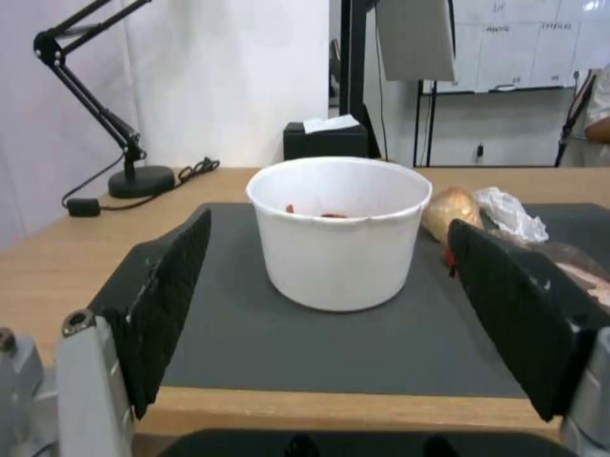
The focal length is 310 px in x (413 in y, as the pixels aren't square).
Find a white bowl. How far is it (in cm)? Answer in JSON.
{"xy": [342, 265], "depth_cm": 33.8}
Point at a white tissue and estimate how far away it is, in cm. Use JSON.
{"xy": [505, 210], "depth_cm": 55.1}
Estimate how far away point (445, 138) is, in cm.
308.5
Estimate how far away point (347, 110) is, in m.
1.006
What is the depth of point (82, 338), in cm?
6.9
